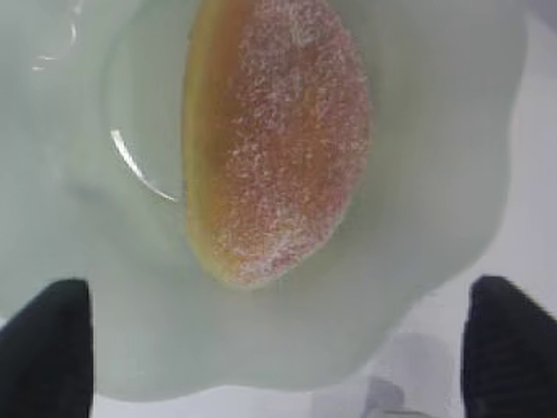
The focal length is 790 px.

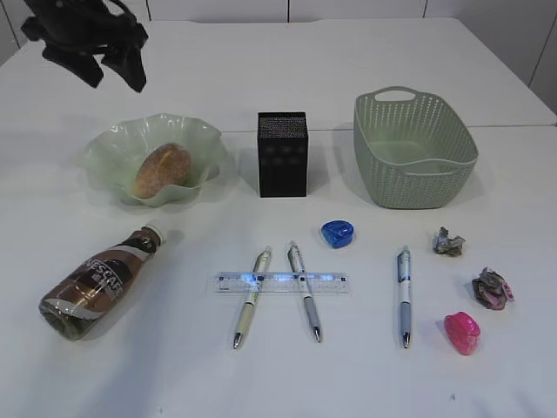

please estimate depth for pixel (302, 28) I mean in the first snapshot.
Pixel (302, 28) lies at roughly 26.6 cm from the camera.
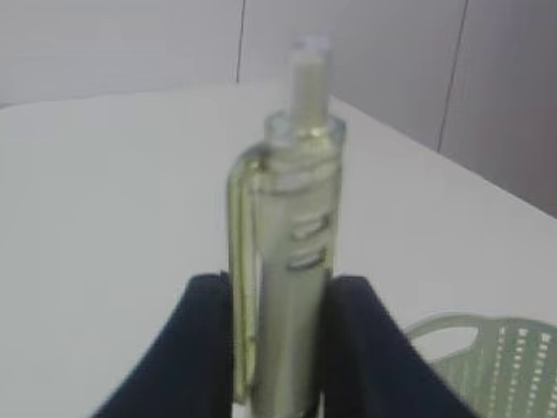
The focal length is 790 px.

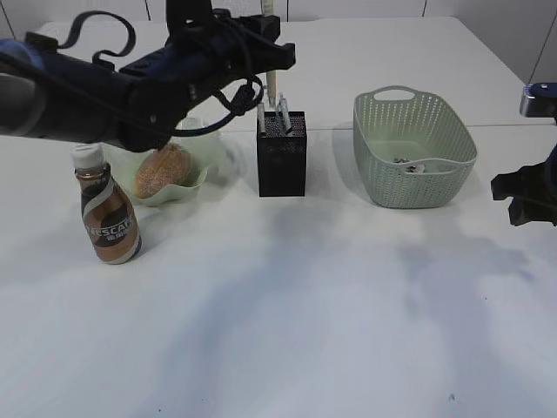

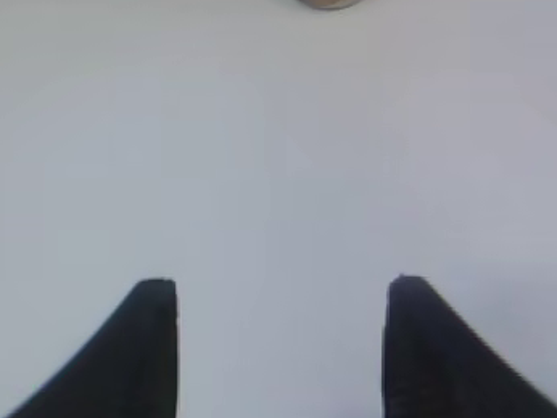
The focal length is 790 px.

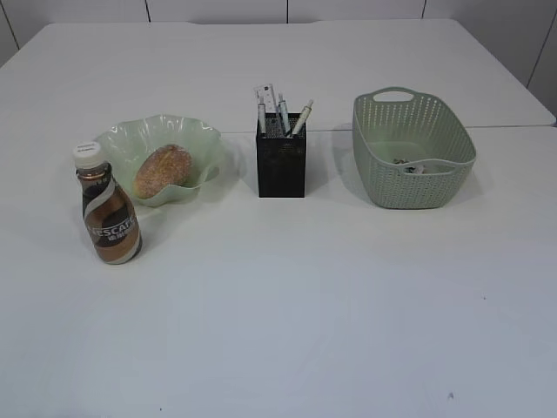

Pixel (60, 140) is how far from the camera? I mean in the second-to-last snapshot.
Pixel (60, 140) lies at roughly 42.5 cm from the camera.
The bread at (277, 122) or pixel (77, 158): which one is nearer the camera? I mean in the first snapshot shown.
The nearer to the camera, of the bread at (277, 122) and pixel (77, 158), is the bread at (277, 122).
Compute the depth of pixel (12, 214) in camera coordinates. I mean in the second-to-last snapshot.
By my estimate, pixel (12, 214) is 40.3 cm from the camera.
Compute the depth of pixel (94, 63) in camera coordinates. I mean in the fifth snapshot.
The z-distance from the camera to pixel (94, 63) is 45.2 cm.
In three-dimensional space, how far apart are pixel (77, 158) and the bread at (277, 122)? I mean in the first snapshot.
The estimated distance from the bread at (277, 122) to pixel (77, 158) is 9.4 cm.
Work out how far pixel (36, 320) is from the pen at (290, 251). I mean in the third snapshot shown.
The segment joining pixel (36, 320) and the pen at (290, 251) has a length of 47.1 cm.
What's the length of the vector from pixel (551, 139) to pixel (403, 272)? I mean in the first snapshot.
Measured point to point, pixel (551, 139) and pixel (403, 272) are 8.5 cm apart.
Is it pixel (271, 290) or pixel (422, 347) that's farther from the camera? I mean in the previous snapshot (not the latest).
Of the pair pixel (271, 290) and pixel (422, 347), the one farther out is pixel (271, 290).
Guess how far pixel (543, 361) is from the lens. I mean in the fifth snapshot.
The distance between the camera and pixel (543, 361) comes out to 34.5 cm.
